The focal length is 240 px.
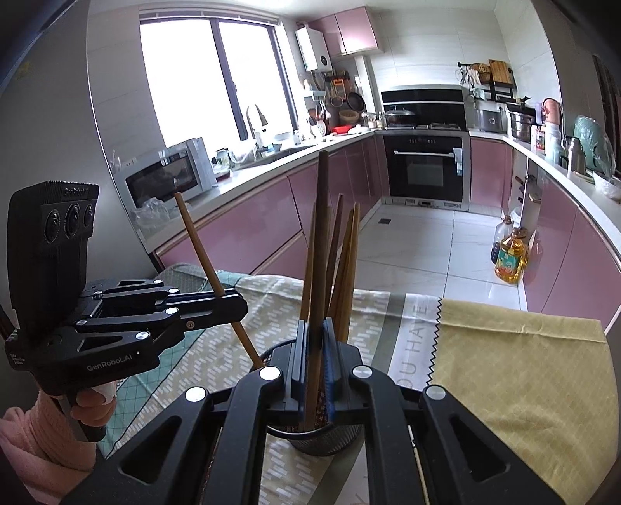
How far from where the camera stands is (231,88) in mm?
1368

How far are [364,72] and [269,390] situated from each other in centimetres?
295.2

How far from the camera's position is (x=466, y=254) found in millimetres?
1457

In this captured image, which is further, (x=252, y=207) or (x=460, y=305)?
(x=252, y=207)

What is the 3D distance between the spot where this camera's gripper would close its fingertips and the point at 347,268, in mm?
54

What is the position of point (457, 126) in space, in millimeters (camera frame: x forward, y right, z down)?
(1654, 1386, -1361)

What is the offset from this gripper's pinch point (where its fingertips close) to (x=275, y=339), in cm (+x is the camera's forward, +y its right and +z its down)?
(19.6, -5.2, 6.3)

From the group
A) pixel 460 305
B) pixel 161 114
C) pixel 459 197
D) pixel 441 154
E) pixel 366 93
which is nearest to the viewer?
pixel 460 305

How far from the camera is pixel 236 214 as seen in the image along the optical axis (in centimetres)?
89.2

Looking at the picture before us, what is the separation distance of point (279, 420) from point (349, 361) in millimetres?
36

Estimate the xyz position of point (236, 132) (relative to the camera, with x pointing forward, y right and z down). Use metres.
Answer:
(1.546, -0.574, -1.042)

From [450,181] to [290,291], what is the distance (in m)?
2.151

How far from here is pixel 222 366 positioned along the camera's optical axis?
301 millimetres

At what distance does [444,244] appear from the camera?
63.60 inches

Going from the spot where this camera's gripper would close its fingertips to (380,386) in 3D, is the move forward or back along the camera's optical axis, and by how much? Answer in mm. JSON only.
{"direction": "back", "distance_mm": 58}

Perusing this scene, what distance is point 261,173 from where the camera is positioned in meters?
0.985

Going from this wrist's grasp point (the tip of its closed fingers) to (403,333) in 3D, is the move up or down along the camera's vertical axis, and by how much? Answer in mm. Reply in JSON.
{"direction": "down", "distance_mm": 45}

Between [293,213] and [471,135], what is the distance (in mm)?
1713

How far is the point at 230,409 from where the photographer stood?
0.060 meters

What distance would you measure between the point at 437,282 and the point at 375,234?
2.430 feet

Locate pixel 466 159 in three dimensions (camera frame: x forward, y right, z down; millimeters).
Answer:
(1622, 1366, -965)

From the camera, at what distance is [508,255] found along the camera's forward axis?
3.522 feet

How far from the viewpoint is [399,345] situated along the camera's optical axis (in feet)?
0.880

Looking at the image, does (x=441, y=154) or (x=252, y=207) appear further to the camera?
(x=441, y=154)

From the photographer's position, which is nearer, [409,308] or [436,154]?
[409,308]

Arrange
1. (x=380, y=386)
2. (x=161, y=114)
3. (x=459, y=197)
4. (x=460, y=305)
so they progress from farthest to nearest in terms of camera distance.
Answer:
(x=459, y=197), (x=161, y=114), (x=460, y=305), (x=380, y=386)

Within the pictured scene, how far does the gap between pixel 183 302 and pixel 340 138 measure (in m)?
1.842
